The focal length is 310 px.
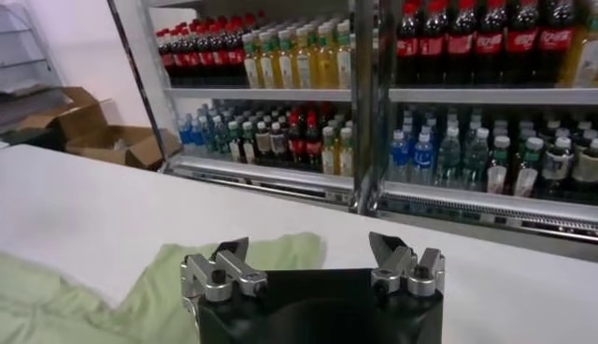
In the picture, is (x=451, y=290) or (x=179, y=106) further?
(x=179, y=106)

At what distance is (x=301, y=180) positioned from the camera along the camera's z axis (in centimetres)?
118.1

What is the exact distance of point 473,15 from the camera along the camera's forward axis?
0.816 m

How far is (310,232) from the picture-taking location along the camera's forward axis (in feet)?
1.050

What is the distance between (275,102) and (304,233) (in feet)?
3.809

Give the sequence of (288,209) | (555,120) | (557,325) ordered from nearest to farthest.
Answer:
1. (557,325)
2. (288,209)
3. (555,120)

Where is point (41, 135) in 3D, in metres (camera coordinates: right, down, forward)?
(-1.842, -0.286, 2.165)

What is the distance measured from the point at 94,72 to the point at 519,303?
304.8cm

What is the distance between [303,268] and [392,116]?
938 millimetres

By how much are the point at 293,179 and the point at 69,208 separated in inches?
32.11

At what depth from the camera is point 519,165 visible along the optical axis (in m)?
0.910

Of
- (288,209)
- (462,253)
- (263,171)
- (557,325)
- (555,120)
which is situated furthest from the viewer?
(263,171)

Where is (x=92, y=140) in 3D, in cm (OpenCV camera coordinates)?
(-178.0, -29.7, 260.9)

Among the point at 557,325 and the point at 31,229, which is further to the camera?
the point at 31,229

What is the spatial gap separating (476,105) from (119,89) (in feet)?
8.285

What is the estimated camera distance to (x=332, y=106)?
1.264 metres

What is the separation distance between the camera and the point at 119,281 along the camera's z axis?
0.970ft

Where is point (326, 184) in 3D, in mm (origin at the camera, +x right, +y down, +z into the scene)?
(90, 33, 1152)

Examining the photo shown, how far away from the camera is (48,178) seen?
522 millimetres

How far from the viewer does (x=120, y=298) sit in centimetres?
27.7

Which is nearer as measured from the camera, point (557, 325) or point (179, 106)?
point (557, 325)

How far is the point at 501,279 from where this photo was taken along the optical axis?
0.249m

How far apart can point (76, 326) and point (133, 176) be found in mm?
277
